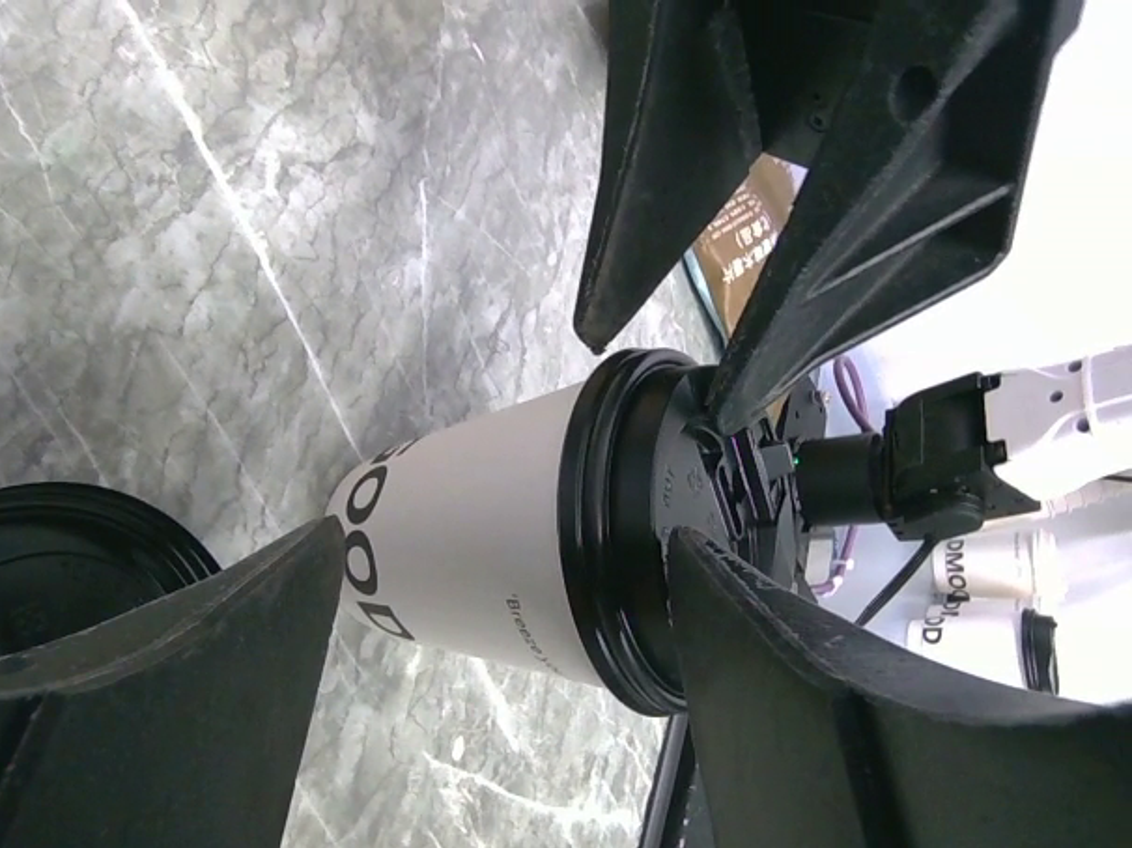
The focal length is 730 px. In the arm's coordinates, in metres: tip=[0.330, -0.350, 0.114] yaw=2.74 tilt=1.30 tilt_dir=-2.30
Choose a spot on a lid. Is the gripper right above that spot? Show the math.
Lid: at (42, 561)
Spot straight below the gripper: (254, 569)
Gap right in the image ≈ -0.056 m
Gap up in the image ≈ -0.003 m
Image right, in the arm's axes = (cos(yaw), sin(yaw)) = (cos(2.74), sin(2.74)) = (-0.920, 0.391)
Image up, in the arm's axes = (-sin(yaw), cos(yaw)) = (-0.391, -0.920)
Move = gap right × image right + gap up × image up = -0.056 × (-0.920, 0.391) + (-0.003) × (-0.391, -0.920) = (0.053, -0.019) m
New position = tip + move = (0.330, -0.350) + (0.053, -0.019) = (0.383, -0.369) m
Length of the move = √(0.053² + (-0.019)²) = 0.056 m
Lined up (within 0.02 m)? 0.056 ≥ 0.02, so no
